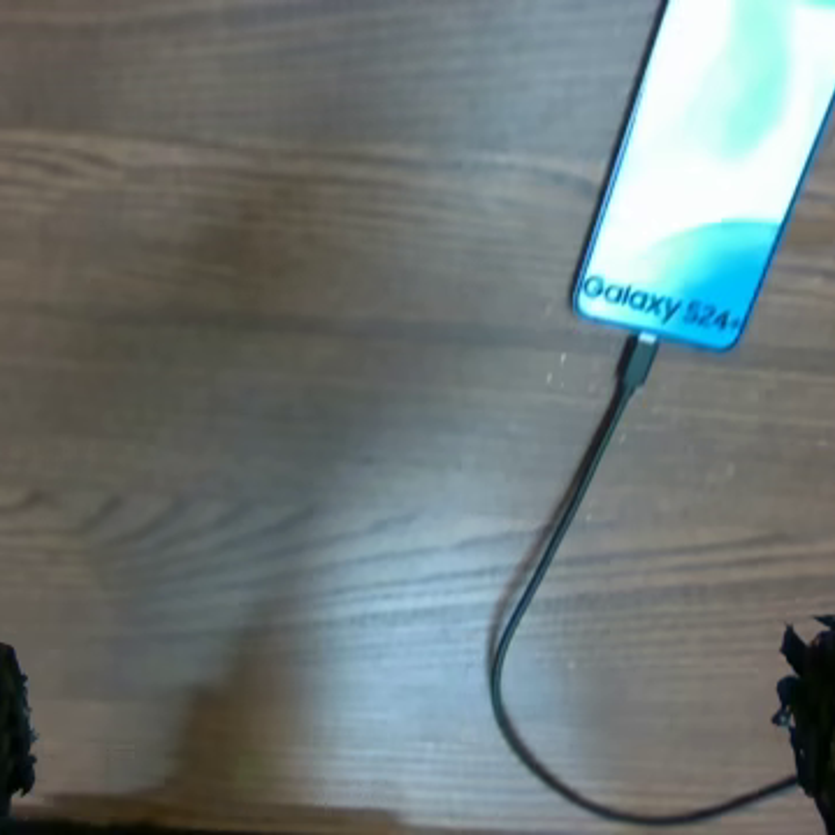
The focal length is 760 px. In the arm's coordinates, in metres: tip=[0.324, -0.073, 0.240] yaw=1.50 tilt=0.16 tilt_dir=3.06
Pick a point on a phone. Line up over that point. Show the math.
Phone: pixel (750, 56)
Spot straight below the gripper: (386, 333)
Error right in the picture ≈ 0.139 m
Error up in the picture ≈ 0.113 m
Picture right, in the arm's axes = (cos(yaw), sin(yaw)) = (cos(1.50), sin(1.50)) = (0.071, 0.997)
Picture up, in the arm's axes = (-sin(yaw), cos(yaw)) = (-0.997, 0.071)
Move = error right * picture right + error up * picture up = 0.139 * (0.071, 0.997) + 0.113 * (-0.997, 0.071) = (-0.103, 0.147) m
New position = tip + move = (0.324, -0.073) + (-0.103, 0.147) = (0.221, 0.074) m
Length of the move = sqrt((-0.103)^2 + 0.147^2) = 0.179 m
Lined up before the move (within 0.02 m)? 0.179 >= 0.02, so no
